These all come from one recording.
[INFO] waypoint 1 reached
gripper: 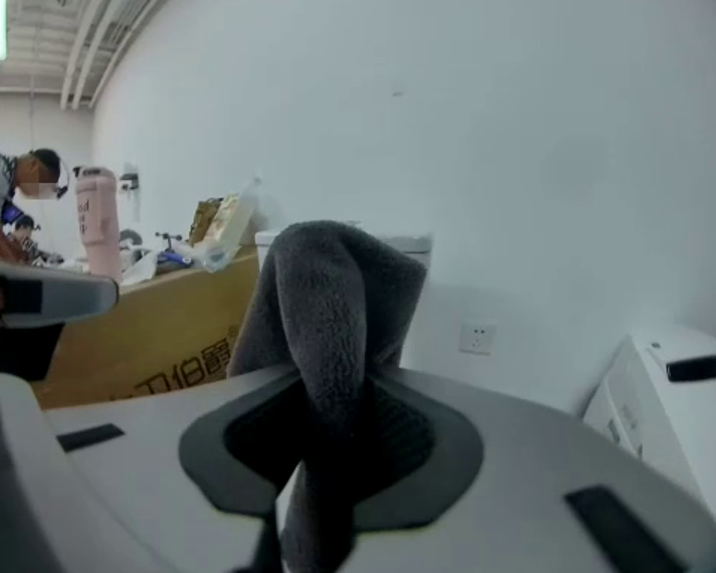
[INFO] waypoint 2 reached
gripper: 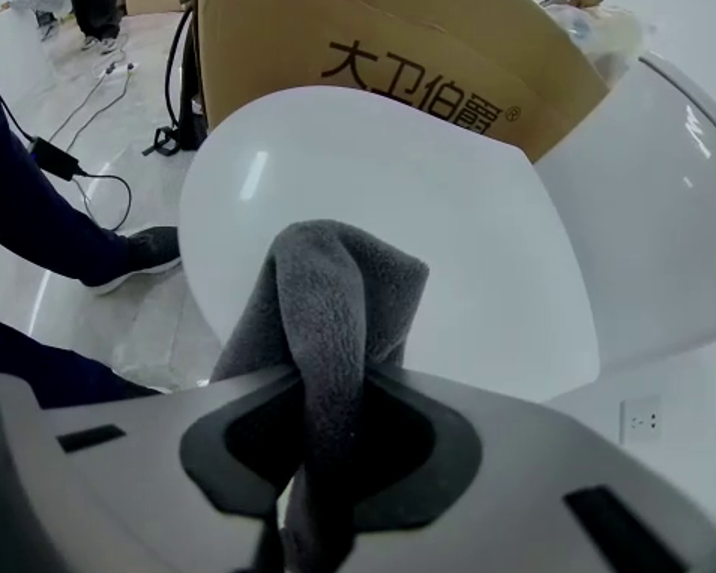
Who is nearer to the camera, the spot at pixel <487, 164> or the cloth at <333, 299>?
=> the cloth at <333, 299>
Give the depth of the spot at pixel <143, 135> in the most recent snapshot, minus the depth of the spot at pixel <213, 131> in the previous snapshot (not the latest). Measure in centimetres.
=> -18.6 centimeters
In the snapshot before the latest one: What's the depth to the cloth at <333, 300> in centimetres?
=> 9.6 centimeters
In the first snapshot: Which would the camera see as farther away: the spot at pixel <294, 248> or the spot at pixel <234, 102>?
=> the spot at pixel <234, 102>
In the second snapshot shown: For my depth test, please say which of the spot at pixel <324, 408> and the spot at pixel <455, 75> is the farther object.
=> the spot at pixel <455, 75>
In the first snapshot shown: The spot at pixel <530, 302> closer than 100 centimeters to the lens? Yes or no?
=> yes
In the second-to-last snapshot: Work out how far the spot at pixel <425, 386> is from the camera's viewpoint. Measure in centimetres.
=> 8.5 centimeters
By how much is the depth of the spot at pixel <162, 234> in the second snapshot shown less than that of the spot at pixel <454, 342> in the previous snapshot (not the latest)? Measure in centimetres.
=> 18.2 centimeters
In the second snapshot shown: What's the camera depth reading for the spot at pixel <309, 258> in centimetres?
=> 9.8 centimeters
